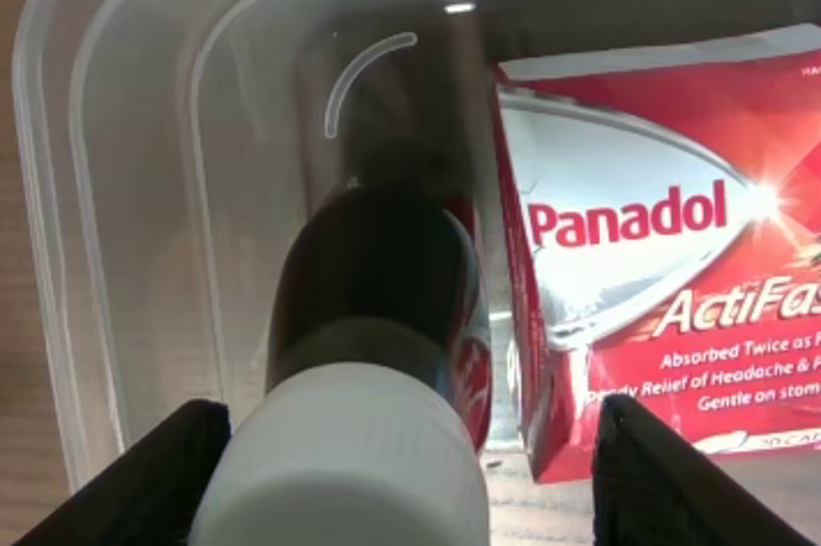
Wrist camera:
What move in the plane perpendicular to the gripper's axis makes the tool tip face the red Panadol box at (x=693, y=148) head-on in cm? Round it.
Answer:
5 to the right, 2 up
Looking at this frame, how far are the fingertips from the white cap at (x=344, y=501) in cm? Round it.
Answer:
3
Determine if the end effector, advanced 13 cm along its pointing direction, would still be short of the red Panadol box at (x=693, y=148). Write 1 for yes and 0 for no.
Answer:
0
